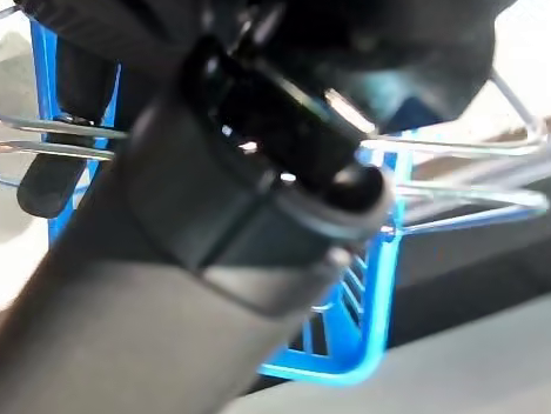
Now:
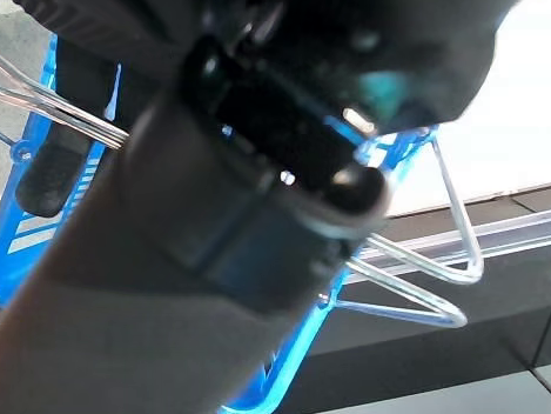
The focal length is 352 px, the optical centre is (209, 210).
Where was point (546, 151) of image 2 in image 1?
[546, 84]
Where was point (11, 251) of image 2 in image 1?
hidden
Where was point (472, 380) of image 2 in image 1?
[500, 310]
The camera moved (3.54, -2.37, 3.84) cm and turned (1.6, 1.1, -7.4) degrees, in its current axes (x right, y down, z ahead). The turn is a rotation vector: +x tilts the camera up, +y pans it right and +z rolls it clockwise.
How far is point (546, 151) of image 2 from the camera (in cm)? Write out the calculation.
In image 1: (546, 84)
Lens distortion: too large to triangulate
Estimated depth ≈ 50.8 cm
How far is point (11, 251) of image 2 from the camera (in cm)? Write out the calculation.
In image 1: hidden, so can't triangulate
Estimated depth ≈ 27.7 cm
